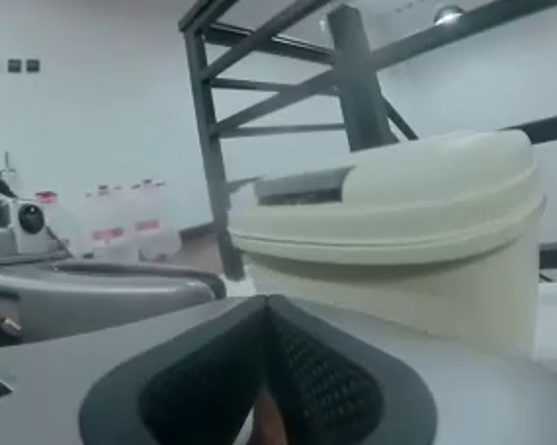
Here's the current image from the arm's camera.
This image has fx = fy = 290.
[request] i need the depth for the surface at [6, 94]
No need to be exact.
[reply] ~1.5 m
[request] How far is the surface at [106, 28] located from the surface at [6, 94]? No need to be exact.
[reply] ~1.0 m
[request] How far off is the surface at [155, 170] from the surface at [57, 162]? No need to be exact.
[reply] ~0.7 m
[request] Range to the surface at [73, 155]? No need to be exact.
[reply] ~1.8 m
[request] Find the depth of the surface at [57, 162]. No need to be exact.
[reply] ~1.8 m
[request] Tell me the distance from the camera to the surface at [106, 28]. No need to be exact.
[reply] ~1.8 m
[request] Camera-to-surface at [155, 170] range? No need to be exact.
[reply] ~2.2 m
[request] From where the camera stands, is the surface at [155, 161] or the surface at [276, 77] closer?
[reply] the surface at [155, 161]
